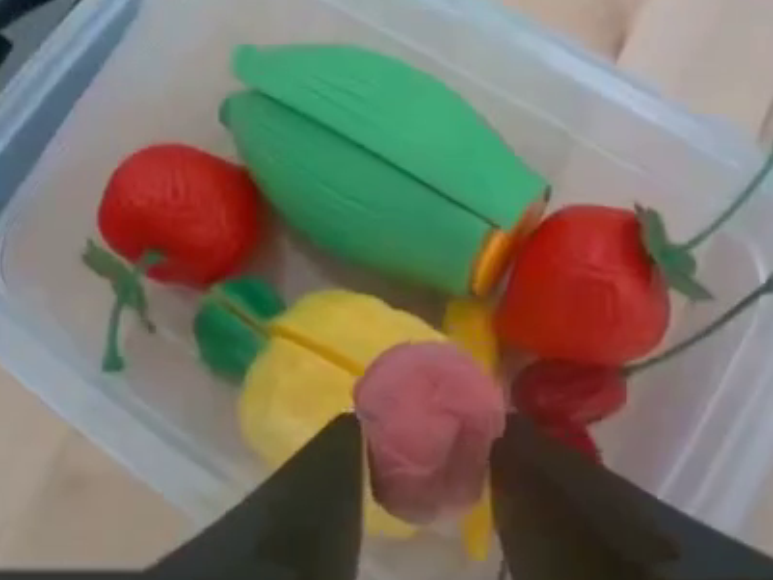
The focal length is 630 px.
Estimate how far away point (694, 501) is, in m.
0.158
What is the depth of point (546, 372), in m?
0.144
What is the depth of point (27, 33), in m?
0.187
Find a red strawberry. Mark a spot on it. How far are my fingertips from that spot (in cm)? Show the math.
Where the fingertips would meet: at (436, 432), depth ≈ 10.9 cm
Red strawberry: at (180, 212), depth ≈ 15.4 cm
Ahead = object depth - fingertip depth = 15.4 - 10.9 = 4.5 cm
Right of the fingertips ≈ -5.9 cm
Down from the fingertips ≈ -4.6 cm
Distance = √(ahead² + right² + down²) = √(4.5² + (-5.9)² + (-4.6)²) = 8.7 cm
